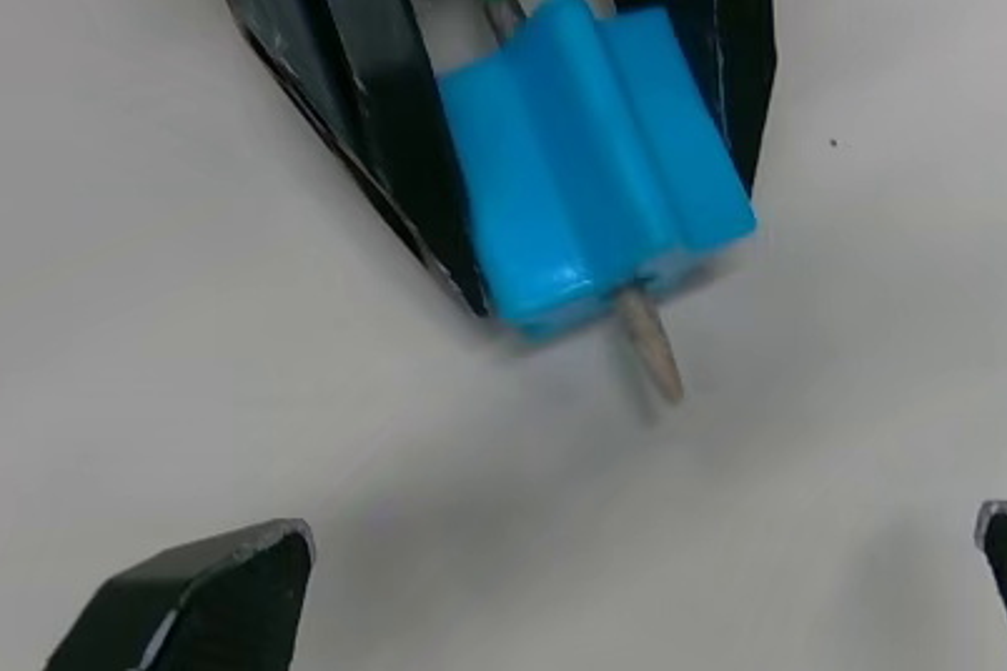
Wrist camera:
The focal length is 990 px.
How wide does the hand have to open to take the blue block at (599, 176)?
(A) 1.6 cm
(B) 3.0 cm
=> B
